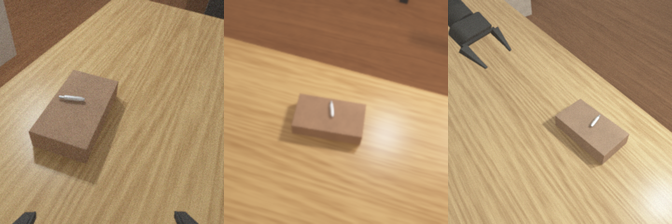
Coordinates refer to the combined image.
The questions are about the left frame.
The in-plane displacement between the gripper axis and the box amounts to 5.2 cm left and 0.5 cm up.
The in-plane displacement between the gripper axis and the plug amounts to 6.1 cm left and 3.7 cm up.
Along the gripper's pointing direction, the plug lies ahead of the fingertips by 29.0 cm.
